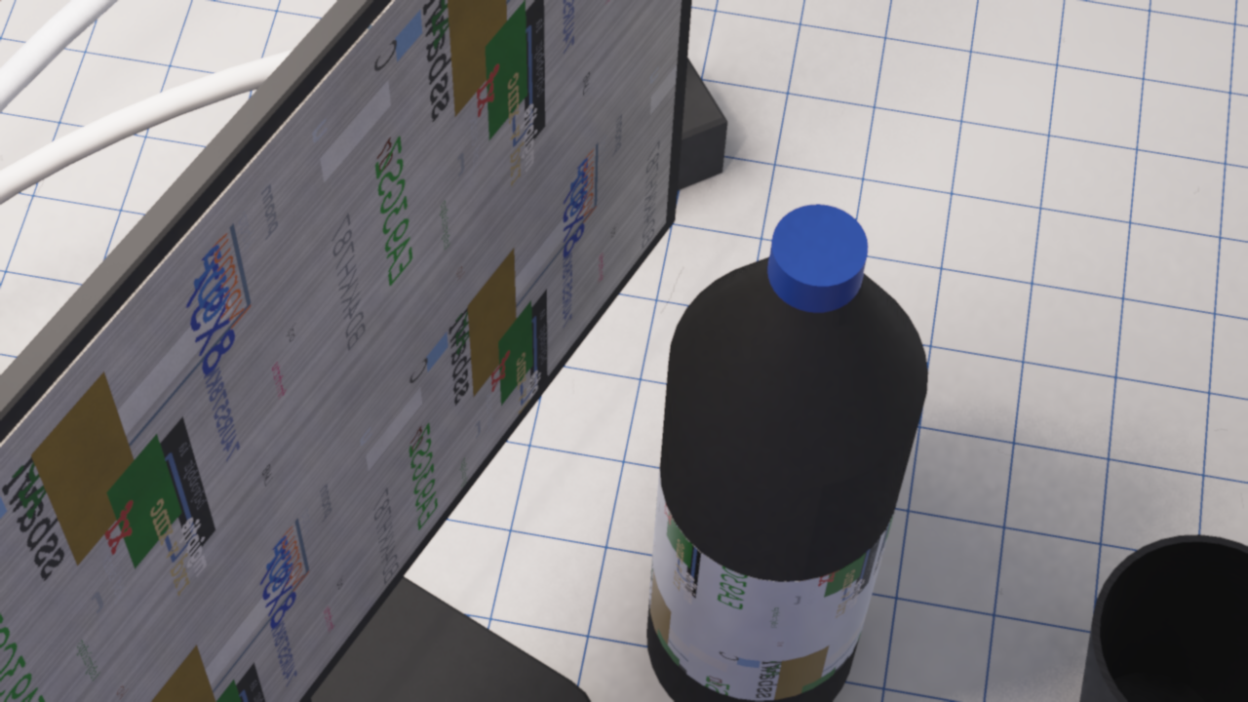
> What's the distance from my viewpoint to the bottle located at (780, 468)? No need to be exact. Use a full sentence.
The bottle located at (780, 468) is at a depth of 79 cm.
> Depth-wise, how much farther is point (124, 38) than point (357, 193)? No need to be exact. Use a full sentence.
The depth gap between point (357, 193) and the farther point (124, 38) is 48 cm.
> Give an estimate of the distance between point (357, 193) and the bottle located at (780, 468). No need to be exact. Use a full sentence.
The distance from point (357, 193) to the bottle located at (780, 468) is 18 cm.
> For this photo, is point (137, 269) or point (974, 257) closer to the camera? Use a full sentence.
For point (137, 269) versus point (974, 257), closer to the camera is point (137, 269).
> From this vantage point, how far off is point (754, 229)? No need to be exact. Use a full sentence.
The scene depth at point (754, 229) is 112 cm.
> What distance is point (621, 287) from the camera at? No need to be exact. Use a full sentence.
The depth of point (621, 287) is 97 cm.
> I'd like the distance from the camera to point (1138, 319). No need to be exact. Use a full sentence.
Point (1138, 319) has a depth from the camera of 110 cm.
